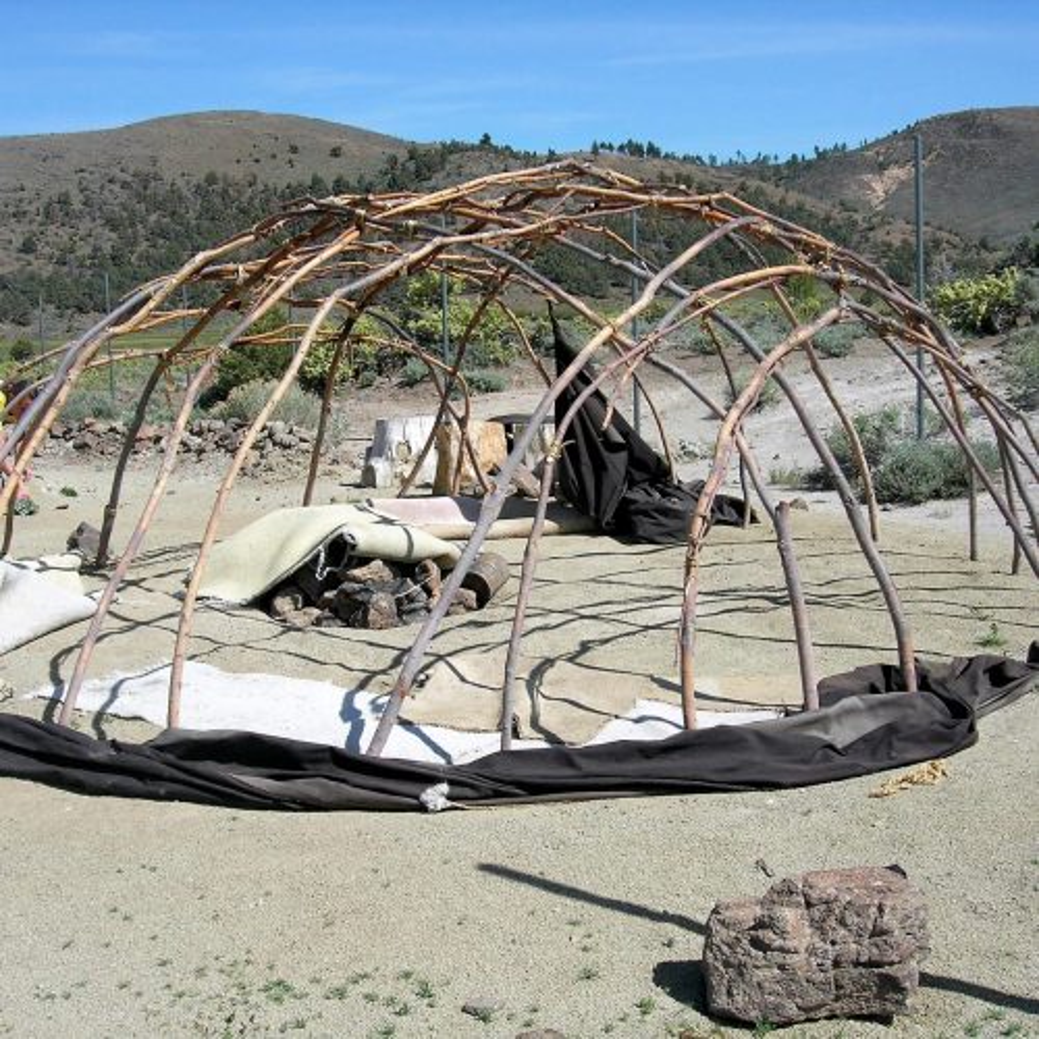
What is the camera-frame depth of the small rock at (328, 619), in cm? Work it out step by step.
Edge pixels: (314, 623), (345, 622)
True span across the view ≈ 17.1 cm
Apparent span = √((345 - 314)² + (623 - 622)²) = 31 px
Focal length ≈ 1560 px
Depth = focal length · true span / apparent span = 1560 · 17.1 / 31 = 860.5 cm
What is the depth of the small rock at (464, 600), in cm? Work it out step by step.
Edge pixels: (448, 606), (478, 606)
True span across the view ≈ 16.6 cm
Apparent span = 478 - 448 = 30 px
Depth = focal length · true span / apparent span = 1560 · 16.6 / 30 = 863.2 cm
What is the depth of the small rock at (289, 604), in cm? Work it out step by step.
Edge pixels: (268, 602), (305, 602)
True span across the view ≈ 20.7 cm
Apparent span = 305 - 268 = 37 px
Depth = focal length · true span / apparent span = 1560 · 20.7 / 37 = 872.8 cm
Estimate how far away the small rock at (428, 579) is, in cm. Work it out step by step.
Edge pixels: (420, 562), (439, 597)
True span across the view ≈ 22.8 cm
Apparent span = √((439 - 420)² + (597 - 562)²) = 40 px
Depth = focal length · true span / apparent span = 1560 · 22.8 / 40 = 889.2 cm
